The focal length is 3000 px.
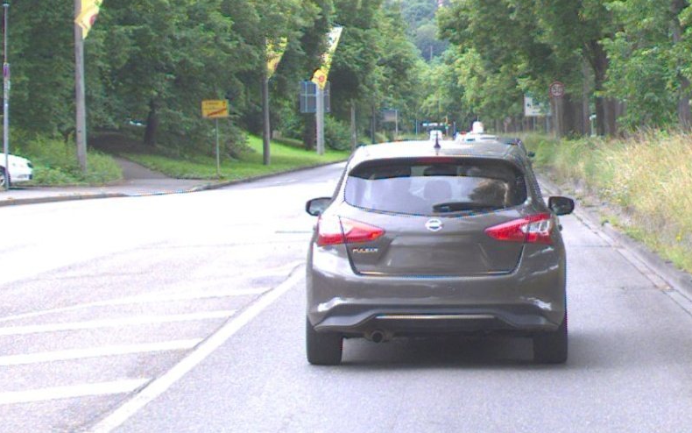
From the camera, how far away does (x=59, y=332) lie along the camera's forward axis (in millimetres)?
23446

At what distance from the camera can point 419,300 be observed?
1912 centimetres

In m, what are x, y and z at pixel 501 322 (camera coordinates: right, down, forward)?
(0.99, 0.67, 19.12)

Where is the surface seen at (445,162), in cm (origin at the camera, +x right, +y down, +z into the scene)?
(64, -35, 1952)

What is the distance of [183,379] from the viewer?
63.3 feet

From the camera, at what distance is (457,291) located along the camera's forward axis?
1907 cm

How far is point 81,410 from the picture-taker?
17.0m

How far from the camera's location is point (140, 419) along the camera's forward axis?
16.6 m

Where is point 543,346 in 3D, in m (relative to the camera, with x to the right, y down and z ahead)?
(1.31, 0.86, 19.82)

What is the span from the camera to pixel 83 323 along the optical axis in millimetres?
24784

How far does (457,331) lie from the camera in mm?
19027

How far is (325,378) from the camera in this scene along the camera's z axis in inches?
768
